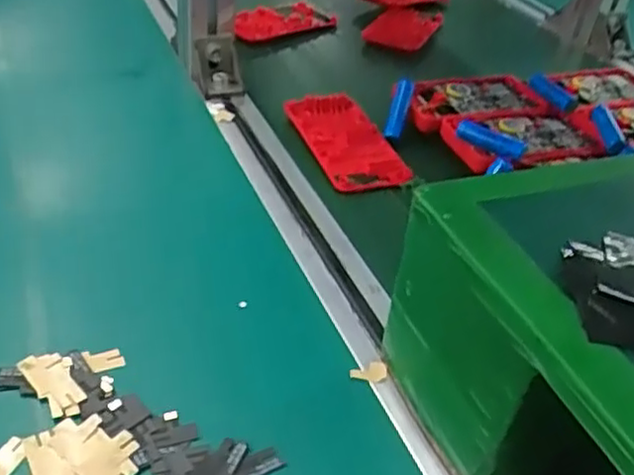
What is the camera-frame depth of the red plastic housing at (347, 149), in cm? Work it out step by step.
Opposite edges: (284, 102), (412, 178)
Actual size across the line of sight ≈ 11.3 cm
Apparent size = sqrt((412 - 284)^2 + (178 - 102)^2) = 149 px
Focal length ≈ 680 px
Distance from the camera = focal length * actual size / apparent size = 680 * 11.3 / 149 = 51.6 cm
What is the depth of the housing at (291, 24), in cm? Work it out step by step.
Opposite edges: (235, 37), (335, 15)
Actual size across the line of sight ≈ 10.6 cm
Apparent size = sqrt((335 - 235)^2 + (37 - 15)^2) = 102 px
Distance from the camera = focal length * actual size / apparent size = 680 * 10.6 / 102 = 70.7 cm
